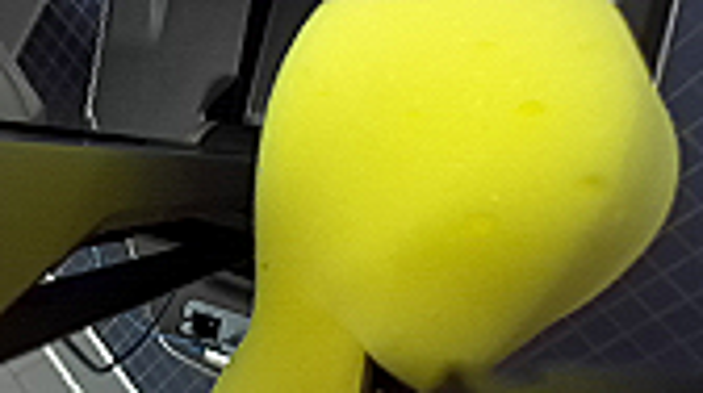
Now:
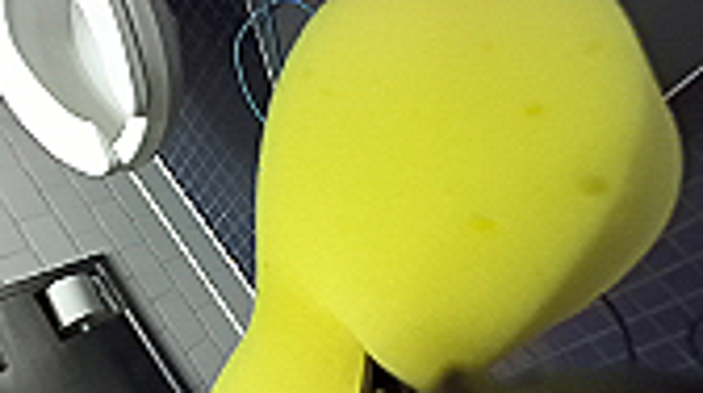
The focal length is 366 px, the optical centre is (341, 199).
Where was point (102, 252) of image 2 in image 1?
out of view
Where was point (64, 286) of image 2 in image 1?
out of view
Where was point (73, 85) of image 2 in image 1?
out of view
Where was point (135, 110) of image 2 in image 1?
out of view
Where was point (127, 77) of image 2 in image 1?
out of view
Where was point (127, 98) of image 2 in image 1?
out of view
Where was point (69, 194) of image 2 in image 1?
out of view
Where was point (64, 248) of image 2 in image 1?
out of view
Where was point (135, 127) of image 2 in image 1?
out of view
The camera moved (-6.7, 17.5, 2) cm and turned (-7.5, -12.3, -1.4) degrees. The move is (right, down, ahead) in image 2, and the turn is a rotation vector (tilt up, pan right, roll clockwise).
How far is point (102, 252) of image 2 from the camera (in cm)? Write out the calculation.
Match in image 1: out of view, so can't triangulate
Depth by eye ≈ 93.3 cm
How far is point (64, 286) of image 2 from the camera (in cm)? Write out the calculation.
Match in image 1: out of view, so can't triangulate
Depth by eye ≈ 81.5 cm
